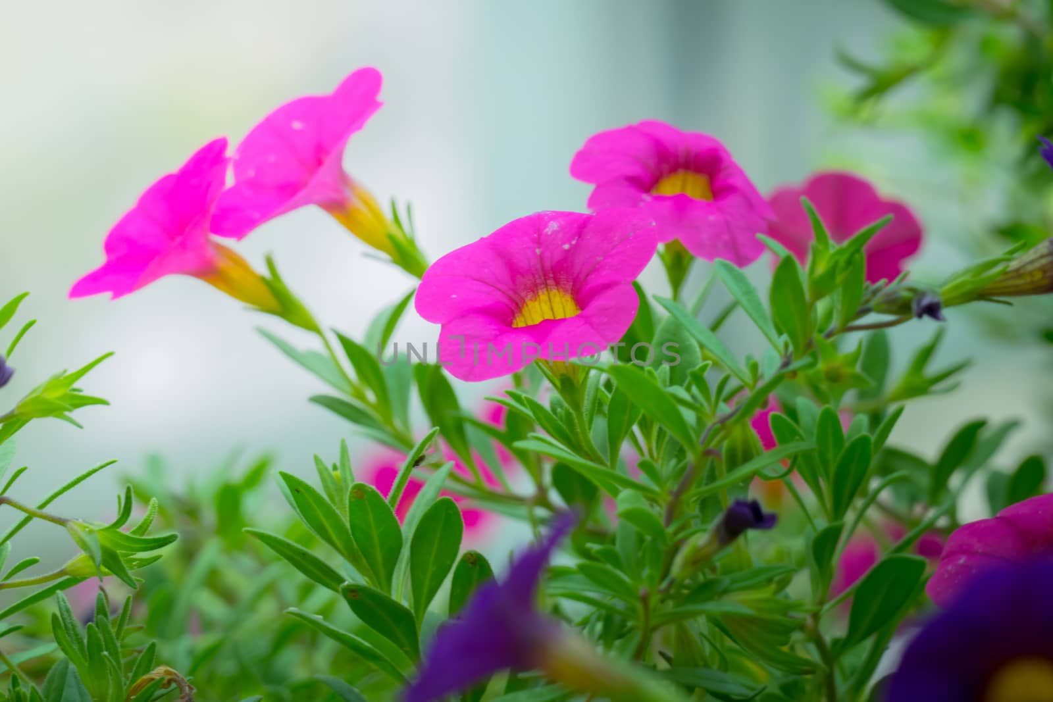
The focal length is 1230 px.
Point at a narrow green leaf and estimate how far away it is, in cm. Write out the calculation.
Position in the image: (434, 552)
Opposite edges: (418, 620), (449, 498)
Size in pixels = √((449 − 418)² + (620 − 498)²) = 126 px
Real size ≈ 1.5 cm
Depth = focal length × real size / size in pixels = 1230 × 1.5 / 126 = 14.6 cm
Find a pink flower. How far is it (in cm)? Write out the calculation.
Position in the image: (536, 291)
Opposite edges: (439, 336), (656, 243)
Size in pixels = √((656 − 439)² + (336 − 243)²) = 236 px
Real size ≈ 2.8 cm
Depth = focal length × real size / size in pixels = 1230 × 2.8 / 236 = 14.6 cm
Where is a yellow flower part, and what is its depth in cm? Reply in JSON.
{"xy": [545, 307], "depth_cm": 15.5}
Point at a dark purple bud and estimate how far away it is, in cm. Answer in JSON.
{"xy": [742, 520], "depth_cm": 13.4}
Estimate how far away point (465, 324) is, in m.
0.144
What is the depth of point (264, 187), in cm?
17.1
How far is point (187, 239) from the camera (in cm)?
16.3
